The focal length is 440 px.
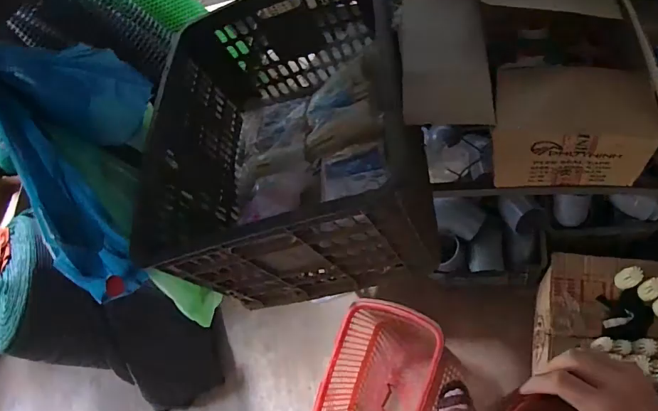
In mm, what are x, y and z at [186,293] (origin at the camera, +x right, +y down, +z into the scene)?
(-203, 112, 583)

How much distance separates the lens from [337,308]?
4.913ft

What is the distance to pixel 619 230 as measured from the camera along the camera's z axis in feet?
3.117

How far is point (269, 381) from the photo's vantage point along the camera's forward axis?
152.2cm

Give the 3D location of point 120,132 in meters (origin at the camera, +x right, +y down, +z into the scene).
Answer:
(-0.267, -0.101, 0.503)

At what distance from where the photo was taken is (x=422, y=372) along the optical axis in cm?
135.0

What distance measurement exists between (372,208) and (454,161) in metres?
0.249

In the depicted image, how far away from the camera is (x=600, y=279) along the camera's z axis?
0.943 meters

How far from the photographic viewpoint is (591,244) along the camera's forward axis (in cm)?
97.9

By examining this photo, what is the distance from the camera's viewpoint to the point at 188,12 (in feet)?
4.973

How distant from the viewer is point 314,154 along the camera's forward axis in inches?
28.48

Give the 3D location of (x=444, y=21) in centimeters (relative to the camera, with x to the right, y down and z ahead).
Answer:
(15.7, -28.9, 61.6)

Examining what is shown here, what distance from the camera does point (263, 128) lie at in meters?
0.809
